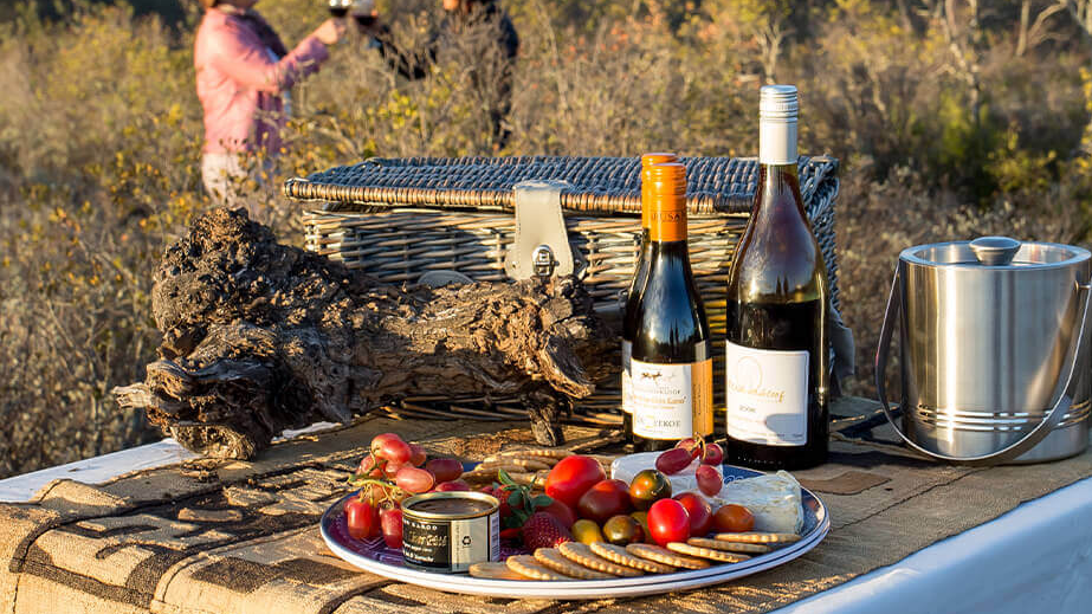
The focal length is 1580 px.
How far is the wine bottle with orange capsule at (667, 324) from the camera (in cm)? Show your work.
Endpoints: (655, 164), (669, 446)
True size ≈ 31.9 cm
Size in the image = √((669 − 655)² + (446 − 164)²) = 282 px
Distance = focal length × true size / size in the image = 1580 × 31.9 / 282 = 178.7 cm
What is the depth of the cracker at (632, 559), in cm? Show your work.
Endpoints: (588, 544), (666, 572)
True size ≈ 7.3 cm
Size in the image = √((666 − 588)² + (572 − 544)²) = 83 px
Distance = focal length × true size / size in the image = 1580 × 7.3 / 83 = 139.0 cm
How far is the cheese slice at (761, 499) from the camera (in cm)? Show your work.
Endpoints: (718, 496), (802, 496)
True size ≈ 8.0 cm
Size in the image = 802 − 718 = 84 px
Distance = focal length × true size / size in the image = 1580 × 8.0 / 84 = 150.5 cm
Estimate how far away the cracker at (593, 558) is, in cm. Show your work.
Endpoints: (561, 543), (634, 576)
True size ≈ 7.2 cm
Size in the image = √((634 − 561)² + (576 − 543)²) = 80 px
Distance = focal length × true size / size in the image = 1580 × 7.2 / 80 = 142.2 cm
